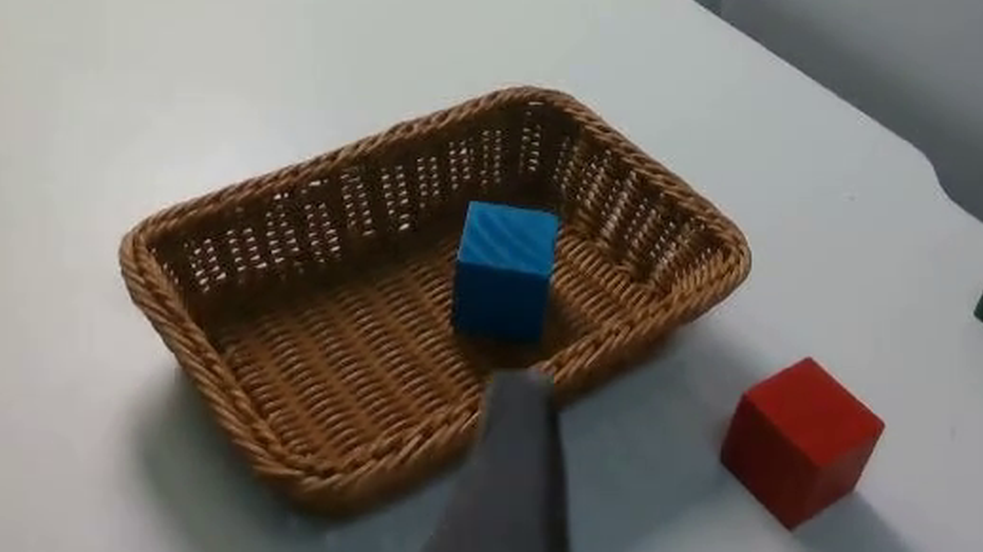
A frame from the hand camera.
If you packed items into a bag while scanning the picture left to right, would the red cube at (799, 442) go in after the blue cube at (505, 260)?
yes
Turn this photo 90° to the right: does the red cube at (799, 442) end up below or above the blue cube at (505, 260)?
below
